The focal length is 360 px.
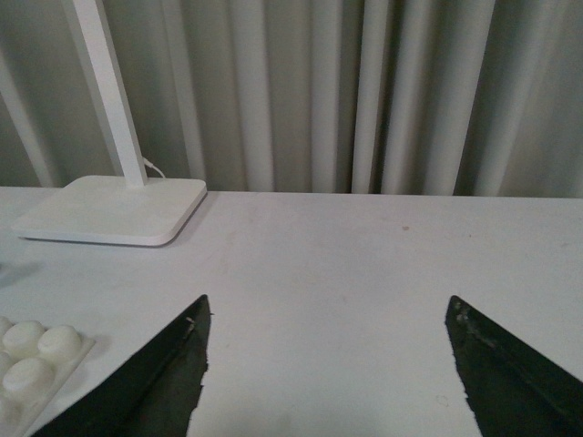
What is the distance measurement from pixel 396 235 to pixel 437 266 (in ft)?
0.23

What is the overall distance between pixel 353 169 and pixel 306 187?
86mm

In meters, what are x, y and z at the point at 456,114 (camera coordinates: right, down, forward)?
(0.212, -0.140, 0.464)

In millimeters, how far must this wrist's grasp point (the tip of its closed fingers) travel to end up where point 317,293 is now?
253

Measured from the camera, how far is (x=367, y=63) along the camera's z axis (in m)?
0.45

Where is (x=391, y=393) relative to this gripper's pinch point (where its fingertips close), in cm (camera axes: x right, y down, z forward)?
(6.3, 9.9, 15.6)

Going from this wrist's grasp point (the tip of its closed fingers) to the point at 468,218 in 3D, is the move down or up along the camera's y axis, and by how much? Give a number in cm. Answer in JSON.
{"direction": "up", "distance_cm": 2.9}

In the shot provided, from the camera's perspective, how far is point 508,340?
7.8 cm

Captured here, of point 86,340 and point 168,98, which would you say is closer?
point 86,340

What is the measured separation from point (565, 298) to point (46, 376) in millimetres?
436

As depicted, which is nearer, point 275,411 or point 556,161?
point 275,411

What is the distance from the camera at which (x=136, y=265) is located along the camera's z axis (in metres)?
0.39

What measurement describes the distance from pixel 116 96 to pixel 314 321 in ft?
1.21

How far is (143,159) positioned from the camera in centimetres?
52.1

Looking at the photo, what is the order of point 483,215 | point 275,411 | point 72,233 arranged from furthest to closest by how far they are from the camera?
point 483,215 → point 72,233 → point 275,411

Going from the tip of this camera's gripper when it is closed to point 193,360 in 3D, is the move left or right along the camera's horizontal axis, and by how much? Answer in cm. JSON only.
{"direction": "left", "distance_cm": 3.1}

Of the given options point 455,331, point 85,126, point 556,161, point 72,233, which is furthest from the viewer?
point 85,126

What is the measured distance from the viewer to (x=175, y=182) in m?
0.53

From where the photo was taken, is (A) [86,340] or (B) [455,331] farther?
(A) [86,340]

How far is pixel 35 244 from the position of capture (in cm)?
43.4

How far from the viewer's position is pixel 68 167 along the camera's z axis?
612mm

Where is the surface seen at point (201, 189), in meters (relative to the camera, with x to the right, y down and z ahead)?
(-0.126, -0.046, 0.506)

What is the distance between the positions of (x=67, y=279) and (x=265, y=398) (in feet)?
0.84

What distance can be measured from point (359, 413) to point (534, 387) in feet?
0.65

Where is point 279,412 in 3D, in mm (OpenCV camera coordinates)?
(-9, 130, 247)

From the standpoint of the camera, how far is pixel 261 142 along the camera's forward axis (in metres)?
0.54

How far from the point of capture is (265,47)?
0.47 meters
